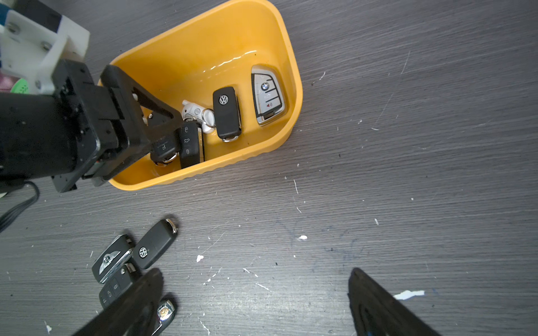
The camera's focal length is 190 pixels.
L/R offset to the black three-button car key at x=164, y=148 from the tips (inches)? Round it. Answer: Best guess: 5 inches left.
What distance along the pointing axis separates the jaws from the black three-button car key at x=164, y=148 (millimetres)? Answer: That'd be 163 millimetres.
